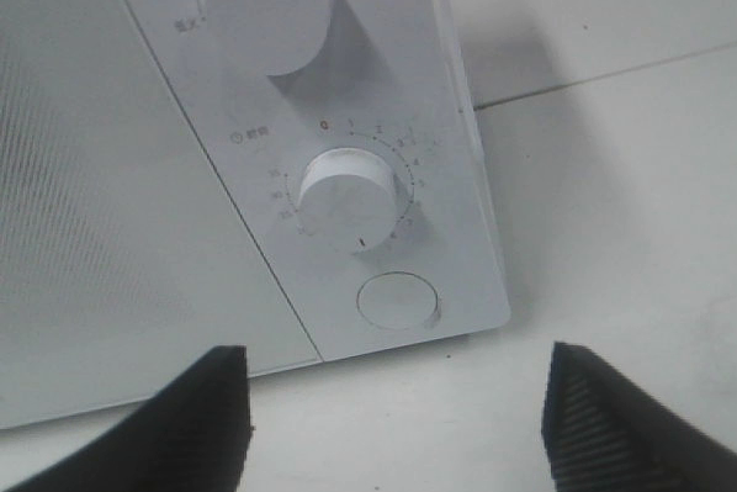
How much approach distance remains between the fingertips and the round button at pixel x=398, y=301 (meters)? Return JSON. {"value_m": 0.145}
